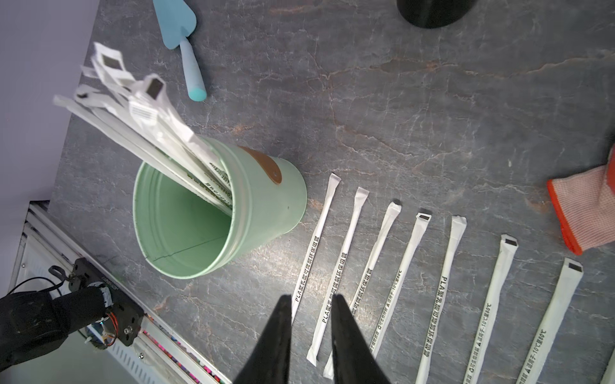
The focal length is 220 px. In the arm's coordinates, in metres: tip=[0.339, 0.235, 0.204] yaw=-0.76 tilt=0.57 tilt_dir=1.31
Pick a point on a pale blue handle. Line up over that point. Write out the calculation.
Pale blue handle: pixel (195, 85)
Where the gripper would land: (352, 234)
Error right in the image: about -0.231 m
Error up in the image: about 0.195 m
Image right, in the arm's axes = (cos(yaw), sin(yaw)) = (cos(-0.76), sin(-0.76)) = (0.725, -0.689)
Image up, in the arm's axes = (-sin(yaw), cos(yaw)) = (0.689, 0.725)
Move = error right * image right + error up * image up = -0.231 * (0.725, -0.689) + 0.195 * (0.689, 0.725) = (-0.033, 0.301) m
Target = tip + move = (0.339, 0.235) + (-0.033, 0.301) = (0.306, 0.536) m
Distance to move = sqrt((-0.033)^2 + 0.301^2) = 0.303 m
Lined up to begin with (within 0.02 m)? 0.303 >= 0.02, so no
